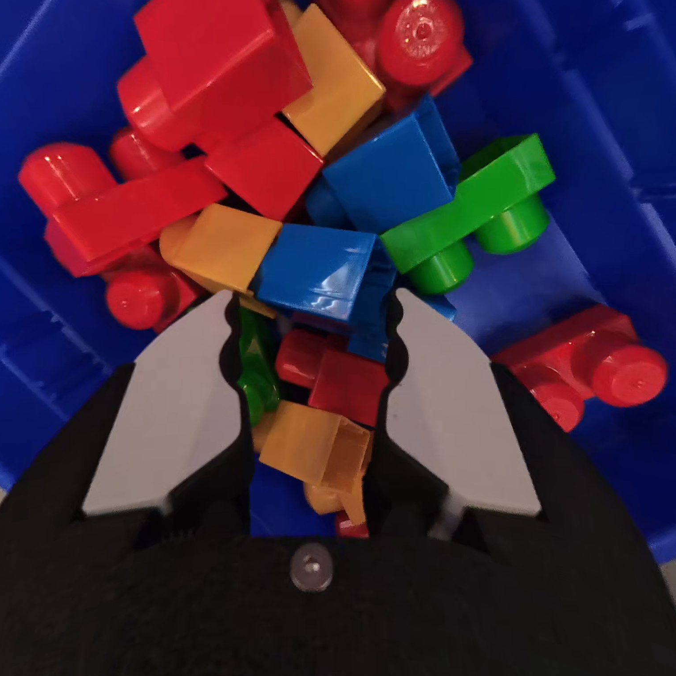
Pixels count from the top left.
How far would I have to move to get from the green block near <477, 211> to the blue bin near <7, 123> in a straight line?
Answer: Straight line: 0.158 m.
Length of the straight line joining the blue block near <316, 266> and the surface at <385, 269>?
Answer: I get 0.032 m.
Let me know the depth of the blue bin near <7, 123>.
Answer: It's roughly 0.101 m from the lens.
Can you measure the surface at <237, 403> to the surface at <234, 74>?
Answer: Around 0.092 m, point to point.
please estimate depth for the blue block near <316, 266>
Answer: It's roughly 0.122 m from the lens.
